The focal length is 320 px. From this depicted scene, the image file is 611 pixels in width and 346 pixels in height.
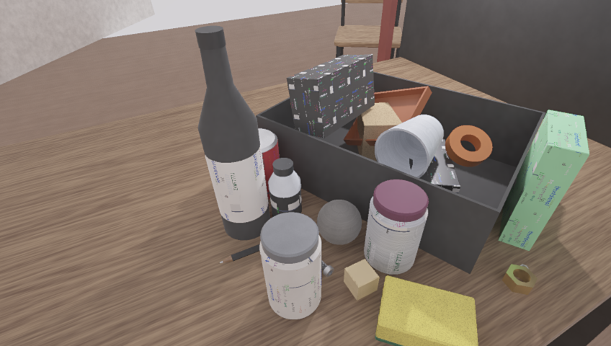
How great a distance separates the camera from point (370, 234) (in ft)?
1.41

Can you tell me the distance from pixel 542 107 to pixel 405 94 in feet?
1.25

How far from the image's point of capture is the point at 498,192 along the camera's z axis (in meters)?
0.57

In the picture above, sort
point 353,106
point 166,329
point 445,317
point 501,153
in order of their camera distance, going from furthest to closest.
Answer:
point 501,153 > point 353,106 > point 166,329 > point 445,317

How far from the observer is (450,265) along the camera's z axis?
1.506ft

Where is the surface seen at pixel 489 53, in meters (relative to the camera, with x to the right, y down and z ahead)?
(0.480, -0.311, 0.846)

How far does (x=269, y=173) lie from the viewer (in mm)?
539

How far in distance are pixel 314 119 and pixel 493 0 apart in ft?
2.02

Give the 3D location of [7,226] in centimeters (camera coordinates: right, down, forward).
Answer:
(-49.9, 9.0, 54.3)

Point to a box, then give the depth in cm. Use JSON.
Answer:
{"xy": [331, 94], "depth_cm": 53.2}

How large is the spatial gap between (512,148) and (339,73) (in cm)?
36.4

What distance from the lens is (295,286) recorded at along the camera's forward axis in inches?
13.95

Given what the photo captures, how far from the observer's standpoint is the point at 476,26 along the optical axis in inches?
33.65

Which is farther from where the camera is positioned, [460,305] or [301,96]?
[301,96]

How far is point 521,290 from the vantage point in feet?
1.37

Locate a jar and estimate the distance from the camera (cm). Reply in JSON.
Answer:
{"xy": [292, 264], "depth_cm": 33.6}

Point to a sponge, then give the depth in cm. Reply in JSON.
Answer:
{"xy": [424, 316], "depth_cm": 36.4}

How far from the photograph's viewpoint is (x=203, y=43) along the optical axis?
0.34m

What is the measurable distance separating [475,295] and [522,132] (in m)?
0.34

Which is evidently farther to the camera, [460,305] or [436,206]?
[436,206]
